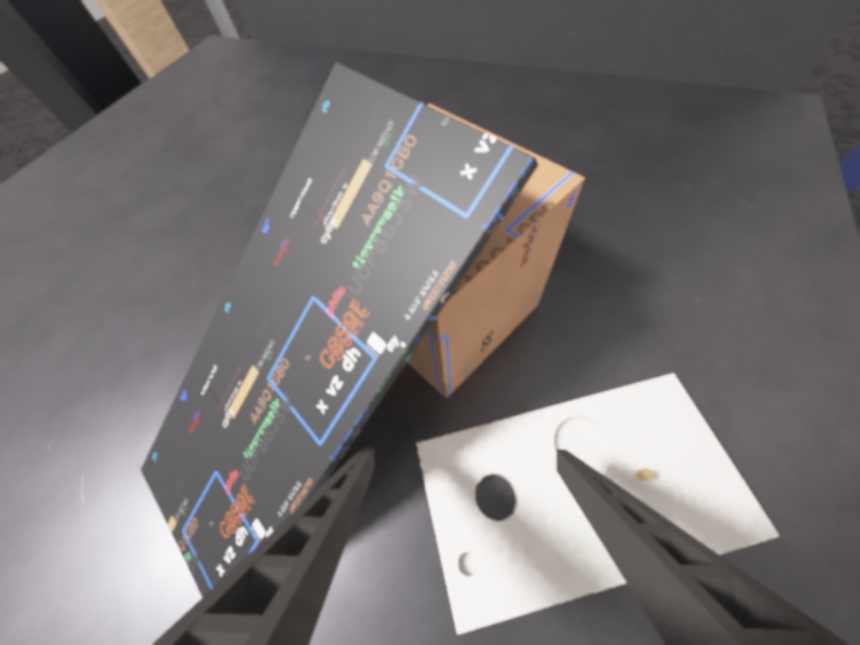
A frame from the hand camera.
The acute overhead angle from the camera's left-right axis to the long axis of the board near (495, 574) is 14°.
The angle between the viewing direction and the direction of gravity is 30°.
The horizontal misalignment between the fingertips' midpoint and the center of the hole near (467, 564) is 4.1 cm.
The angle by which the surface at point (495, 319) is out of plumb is 0°.
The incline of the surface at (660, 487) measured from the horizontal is 0°.
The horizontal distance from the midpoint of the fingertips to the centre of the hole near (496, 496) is 2.0 cm.
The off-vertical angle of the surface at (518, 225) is 89°.
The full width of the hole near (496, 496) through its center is 2.2 cm.
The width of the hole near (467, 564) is 1.0 cm.
